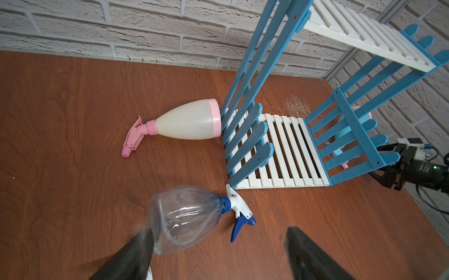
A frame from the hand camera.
Distance from the claw tips to the spray bottle at pixel [187, 119] is estimated at 0.258 meters.
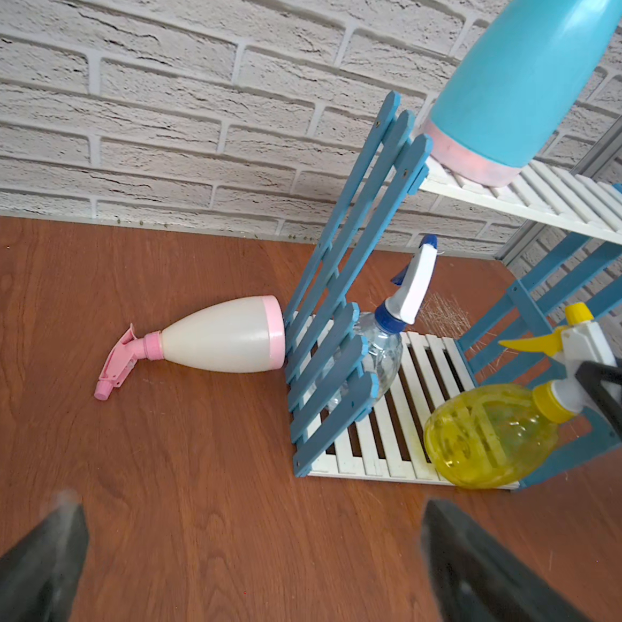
Distance from the claw tips to the yellow bottle at pixel [480, 435] is estimated at 0.340 meters.
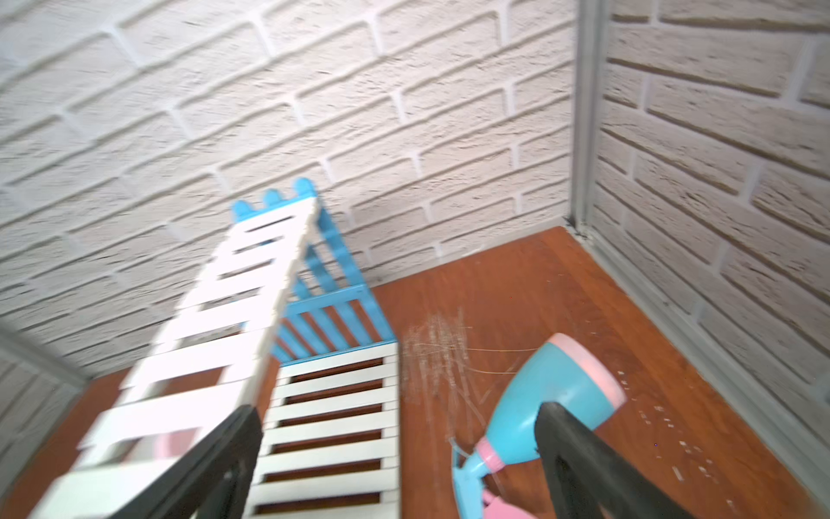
Distance from the claw tips to the blue-and-white shelf rack at pixel [332, 405] is estimated at 0.396 meters.
